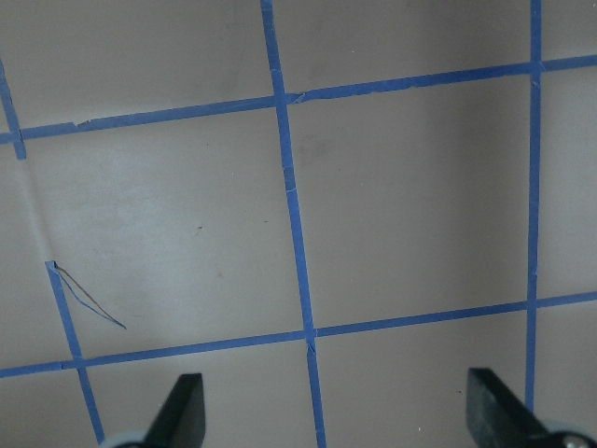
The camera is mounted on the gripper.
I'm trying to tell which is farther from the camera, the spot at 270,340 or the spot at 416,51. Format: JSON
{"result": "spot at 270,340"}
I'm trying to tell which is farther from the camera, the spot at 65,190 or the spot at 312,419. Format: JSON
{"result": "spot at 312,419"}
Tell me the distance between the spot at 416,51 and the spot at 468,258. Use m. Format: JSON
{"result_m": 0.210}
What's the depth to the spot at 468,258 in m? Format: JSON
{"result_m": 0.447}
